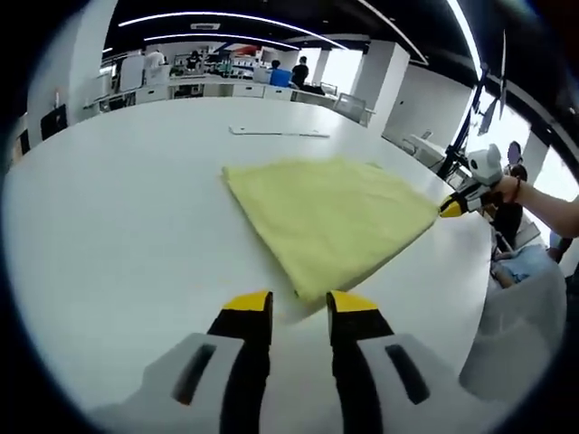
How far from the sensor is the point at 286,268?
6.22 inches

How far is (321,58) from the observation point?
15.671 feet

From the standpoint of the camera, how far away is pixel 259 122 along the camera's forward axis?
1.607ft

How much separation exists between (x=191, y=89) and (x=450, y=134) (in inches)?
239.24

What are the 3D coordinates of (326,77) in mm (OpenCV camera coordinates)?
(905, -4393, 4962)

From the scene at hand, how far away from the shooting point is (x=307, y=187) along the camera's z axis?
267mm

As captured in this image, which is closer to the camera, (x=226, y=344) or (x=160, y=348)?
(x=226, y=344)

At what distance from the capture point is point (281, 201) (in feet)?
0.747

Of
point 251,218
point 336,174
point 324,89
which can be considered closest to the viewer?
point 251,218

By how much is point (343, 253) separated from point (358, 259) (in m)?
0.018

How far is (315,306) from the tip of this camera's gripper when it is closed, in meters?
0.034

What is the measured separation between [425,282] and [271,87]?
2.480 meters

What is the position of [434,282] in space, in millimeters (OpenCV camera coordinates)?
(174, 87, 186)

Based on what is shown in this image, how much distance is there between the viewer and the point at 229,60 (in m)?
3.711

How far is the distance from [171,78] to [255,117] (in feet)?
14.633

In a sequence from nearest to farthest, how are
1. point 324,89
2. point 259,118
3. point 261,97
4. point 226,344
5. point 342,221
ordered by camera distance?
point 226,344, point 342,221, point 259,118, point 261,97, point 324,89

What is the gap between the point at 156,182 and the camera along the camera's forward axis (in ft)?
0.672

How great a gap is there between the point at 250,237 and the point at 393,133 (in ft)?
17.469

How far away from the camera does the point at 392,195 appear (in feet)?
1.067

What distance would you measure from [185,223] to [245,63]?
6.532 metres

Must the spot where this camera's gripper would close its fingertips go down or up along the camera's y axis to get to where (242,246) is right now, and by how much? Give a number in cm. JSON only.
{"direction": "up", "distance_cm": 2.1}

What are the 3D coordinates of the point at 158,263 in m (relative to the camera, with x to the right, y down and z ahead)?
(-0.120, 0.043, 0.130)

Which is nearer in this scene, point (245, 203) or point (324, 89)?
point (245, 203)

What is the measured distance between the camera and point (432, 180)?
541mm

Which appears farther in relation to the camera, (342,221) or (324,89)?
(324,89)

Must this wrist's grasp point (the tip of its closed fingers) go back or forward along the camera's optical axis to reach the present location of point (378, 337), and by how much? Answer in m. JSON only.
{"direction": "back", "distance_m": 0.062}

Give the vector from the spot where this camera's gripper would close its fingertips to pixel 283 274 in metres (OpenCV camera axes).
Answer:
(-0.010, 0.001, 0.035)
